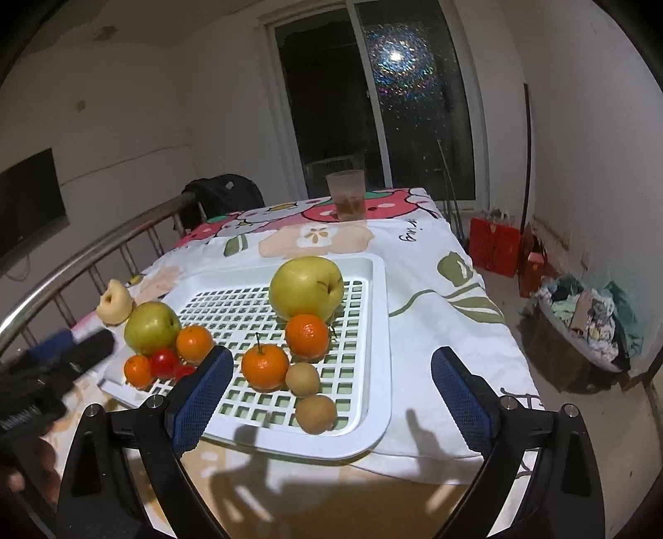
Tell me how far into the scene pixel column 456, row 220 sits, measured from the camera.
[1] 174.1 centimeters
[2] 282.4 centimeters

[1]

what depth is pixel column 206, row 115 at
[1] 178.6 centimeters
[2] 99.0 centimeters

[1]

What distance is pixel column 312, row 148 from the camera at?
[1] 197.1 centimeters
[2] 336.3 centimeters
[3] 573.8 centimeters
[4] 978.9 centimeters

[1]

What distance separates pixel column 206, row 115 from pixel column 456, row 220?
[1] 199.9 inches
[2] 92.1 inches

[2]

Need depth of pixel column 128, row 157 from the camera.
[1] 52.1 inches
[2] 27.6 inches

[1]

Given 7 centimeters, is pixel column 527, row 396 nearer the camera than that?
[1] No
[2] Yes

[1]

